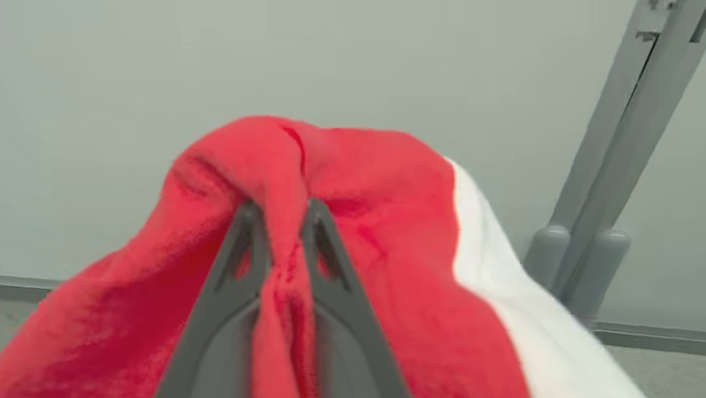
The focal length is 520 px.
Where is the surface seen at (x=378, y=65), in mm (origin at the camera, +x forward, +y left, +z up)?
(514, -25, 131)

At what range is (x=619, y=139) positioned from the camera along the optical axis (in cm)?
57.5

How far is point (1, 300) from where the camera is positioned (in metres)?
0.71

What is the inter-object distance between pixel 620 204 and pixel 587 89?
160mm

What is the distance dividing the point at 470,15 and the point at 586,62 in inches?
4.78

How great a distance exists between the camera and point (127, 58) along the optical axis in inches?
19.60

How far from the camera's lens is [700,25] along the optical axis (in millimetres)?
500

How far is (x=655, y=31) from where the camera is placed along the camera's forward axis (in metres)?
0.50

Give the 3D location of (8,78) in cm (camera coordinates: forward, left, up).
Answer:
(50.4, 37.1, 13.1)

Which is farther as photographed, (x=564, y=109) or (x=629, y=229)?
(x=629, y=229)

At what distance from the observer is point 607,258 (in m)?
0.67

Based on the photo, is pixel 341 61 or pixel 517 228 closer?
pixel 341 61

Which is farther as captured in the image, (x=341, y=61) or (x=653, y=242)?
(x=653, y=242)

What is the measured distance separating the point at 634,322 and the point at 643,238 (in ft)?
0.49

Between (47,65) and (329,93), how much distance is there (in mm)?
299

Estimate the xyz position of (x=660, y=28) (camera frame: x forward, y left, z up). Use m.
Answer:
(0.501, -0.272, 0.153)

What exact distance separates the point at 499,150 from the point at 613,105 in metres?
0.11

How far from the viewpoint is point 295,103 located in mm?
535

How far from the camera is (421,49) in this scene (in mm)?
505

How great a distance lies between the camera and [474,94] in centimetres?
53.7

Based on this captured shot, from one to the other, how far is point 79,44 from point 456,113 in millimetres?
391
